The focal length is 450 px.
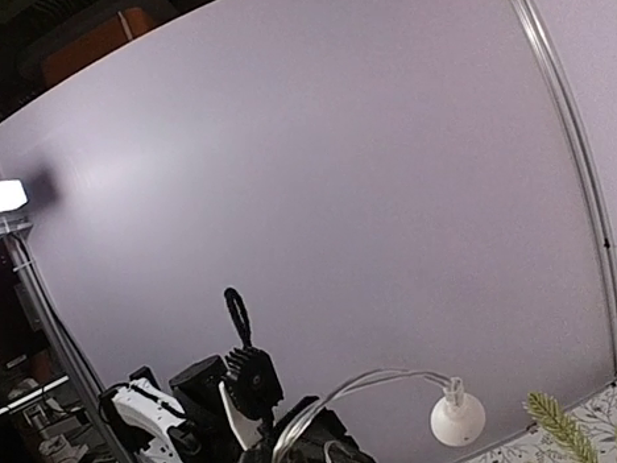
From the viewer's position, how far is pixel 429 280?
76.0 centimetres

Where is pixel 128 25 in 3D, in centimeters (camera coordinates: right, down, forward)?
(-109.6, -129.0, 243.8)

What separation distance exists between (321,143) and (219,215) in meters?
0.21

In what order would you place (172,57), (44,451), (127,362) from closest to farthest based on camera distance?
1. (172,57)
2. (127,362)
3. (44,451)

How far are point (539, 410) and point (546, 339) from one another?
0.63 metres

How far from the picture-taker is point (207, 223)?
743 millimetres

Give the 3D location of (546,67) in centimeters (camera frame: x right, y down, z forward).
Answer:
(43.0, -28.9, 69.4)

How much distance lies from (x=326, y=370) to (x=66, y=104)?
675 mm

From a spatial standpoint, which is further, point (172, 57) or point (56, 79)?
point (56, 79)

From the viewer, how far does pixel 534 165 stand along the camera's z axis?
732 millimetres

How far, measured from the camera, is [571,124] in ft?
2.30

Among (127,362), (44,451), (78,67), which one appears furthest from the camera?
(78,67)

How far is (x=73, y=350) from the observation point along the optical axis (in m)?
0.76

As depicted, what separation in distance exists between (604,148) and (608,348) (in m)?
0.42

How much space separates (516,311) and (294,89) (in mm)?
561

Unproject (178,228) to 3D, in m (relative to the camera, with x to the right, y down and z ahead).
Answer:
(-0.221, -0.005, 0.744)

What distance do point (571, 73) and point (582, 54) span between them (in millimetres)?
54

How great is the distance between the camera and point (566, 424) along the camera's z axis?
0.23m

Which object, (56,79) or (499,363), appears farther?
(56,79)

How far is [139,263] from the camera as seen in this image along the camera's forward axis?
0.75 metres

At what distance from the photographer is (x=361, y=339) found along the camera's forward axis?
0.77 meters

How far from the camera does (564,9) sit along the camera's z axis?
595 mm

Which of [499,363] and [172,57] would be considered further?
[499,363]
